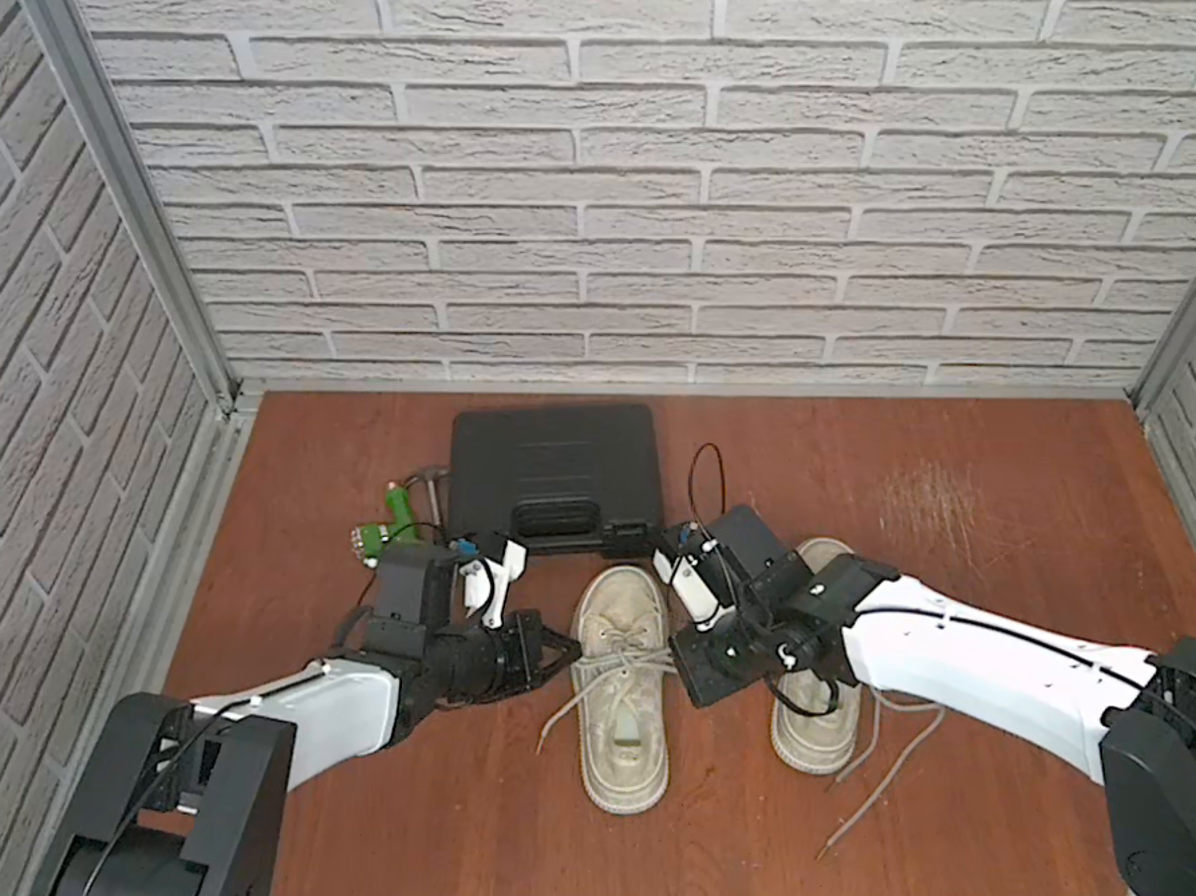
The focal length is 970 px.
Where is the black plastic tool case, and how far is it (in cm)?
(573, 472), 110.1 cm
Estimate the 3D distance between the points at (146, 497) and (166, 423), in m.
0.097
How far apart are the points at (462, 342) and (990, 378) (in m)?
0.680
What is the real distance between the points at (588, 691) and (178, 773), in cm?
45.1
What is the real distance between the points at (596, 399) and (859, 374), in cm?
34.4
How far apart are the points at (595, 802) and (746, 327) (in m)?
0.603
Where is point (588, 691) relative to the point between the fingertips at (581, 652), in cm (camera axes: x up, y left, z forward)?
-3.7, -0.6, 0.3
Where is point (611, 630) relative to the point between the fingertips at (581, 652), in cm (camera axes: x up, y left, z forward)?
1.5, -2.7, 4.3
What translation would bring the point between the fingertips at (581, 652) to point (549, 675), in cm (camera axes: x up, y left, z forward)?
-1.0, 2.5, -5.8
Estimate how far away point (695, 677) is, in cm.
79.1
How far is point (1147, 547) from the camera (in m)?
1.088
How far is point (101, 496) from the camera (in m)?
0.998
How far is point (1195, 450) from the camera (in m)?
1.181
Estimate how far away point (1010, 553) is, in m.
1.082
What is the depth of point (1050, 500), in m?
1.134
